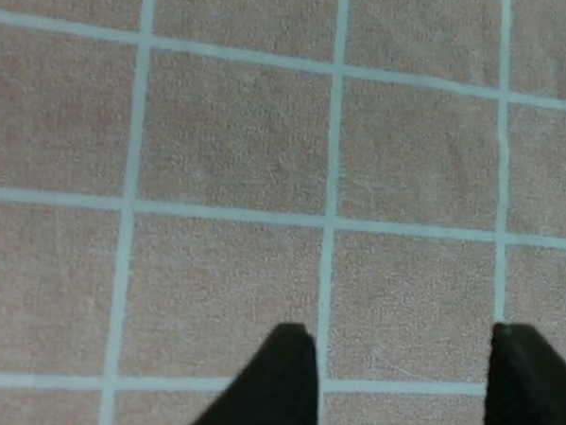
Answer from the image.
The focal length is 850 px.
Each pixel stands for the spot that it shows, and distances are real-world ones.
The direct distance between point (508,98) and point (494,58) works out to 12 millimeters.
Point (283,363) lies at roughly 101 millimeters from the camera.
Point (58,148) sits 197 millimeters from the camera.
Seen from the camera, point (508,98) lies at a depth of 225 millimeters.
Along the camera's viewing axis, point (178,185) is 203 millimeters out.
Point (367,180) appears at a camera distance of 214 millimeters.
